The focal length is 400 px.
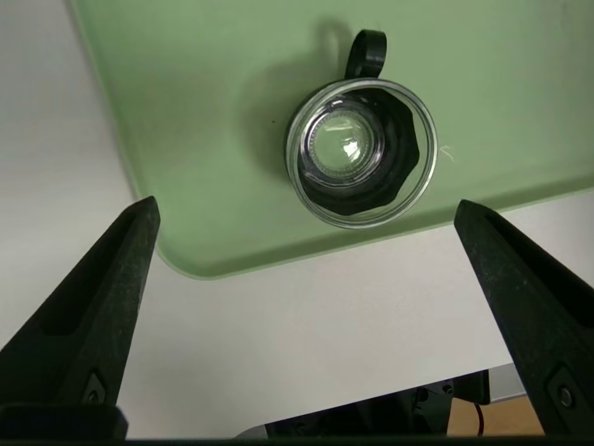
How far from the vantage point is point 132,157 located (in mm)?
232

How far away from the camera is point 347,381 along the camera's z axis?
0.31 metres

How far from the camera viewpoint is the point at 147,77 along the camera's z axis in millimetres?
220

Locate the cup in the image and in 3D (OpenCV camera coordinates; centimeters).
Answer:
(361,151), at (3.9, -4.4, 25.0)

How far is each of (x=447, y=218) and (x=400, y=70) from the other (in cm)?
10.3

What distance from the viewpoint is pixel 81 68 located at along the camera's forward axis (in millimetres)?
215

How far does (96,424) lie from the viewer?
56 mm

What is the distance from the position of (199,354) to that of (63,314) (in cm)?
22.2

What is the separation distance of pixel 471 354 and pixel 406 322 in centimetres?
6.6

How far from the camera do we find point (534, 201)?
283 millimetres

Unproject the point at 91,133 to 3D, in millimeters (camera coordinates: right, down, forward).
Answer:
(-120, -52, 226)

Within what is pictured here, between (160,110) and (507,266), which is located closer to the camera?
(507,266)

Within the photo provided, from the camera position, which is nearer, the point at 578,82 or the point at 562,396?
the point at 562,396

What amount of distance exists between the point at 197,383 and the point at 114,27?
0.24 meters

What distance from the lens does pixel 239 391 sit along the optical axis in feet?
0.97

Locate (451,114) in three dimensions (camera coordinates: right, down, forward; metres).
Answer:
(0.097, -0.068, 0.256)

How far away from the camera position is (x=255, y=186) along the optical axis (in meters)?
0.25

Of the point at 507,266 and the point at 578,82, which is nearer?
the point at 507,266
